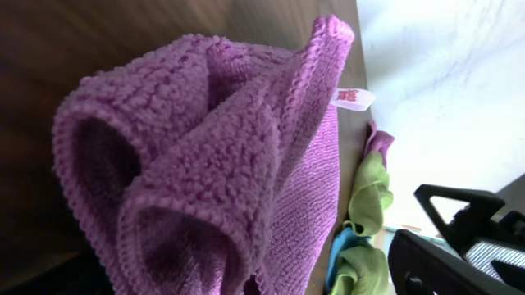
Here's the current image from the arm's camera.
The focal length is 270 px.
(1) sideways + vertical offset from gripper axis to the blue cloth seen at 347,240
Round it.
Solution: Move the gripper 15 cm to the right and 28 cm down.
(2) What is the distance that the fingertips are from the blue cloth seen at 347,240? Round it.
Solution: Close to 42 cm.
